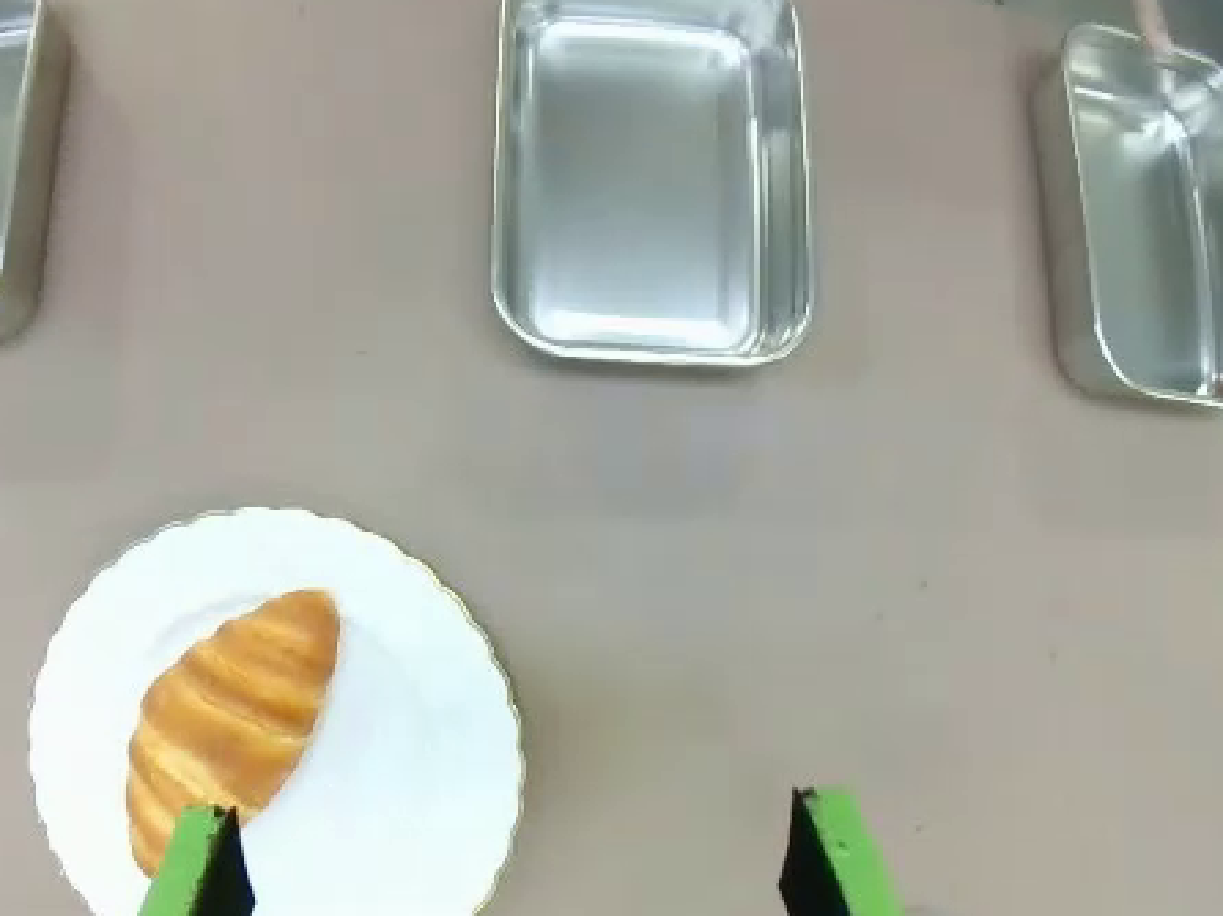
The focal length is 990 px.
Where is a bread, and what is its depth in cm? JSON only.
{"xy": [226, 722], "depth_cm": 38.3}
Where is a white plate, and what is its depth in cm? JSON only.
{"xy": [377, 848], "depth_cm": 42.0}
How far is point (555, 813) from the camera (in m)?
0.424
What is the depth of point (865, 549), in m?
0.418
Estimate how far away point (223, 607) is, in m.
0.419
